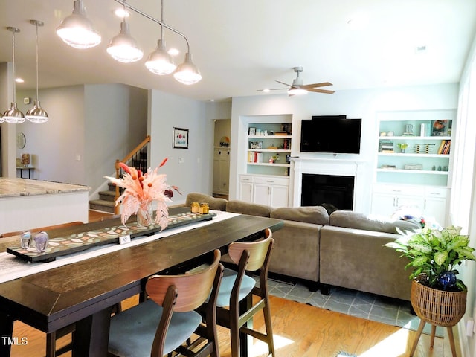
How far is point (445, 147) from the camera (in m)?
5.664
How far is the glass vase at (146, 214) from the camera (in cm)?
205.5
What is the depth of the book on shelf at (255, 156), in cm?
775.0
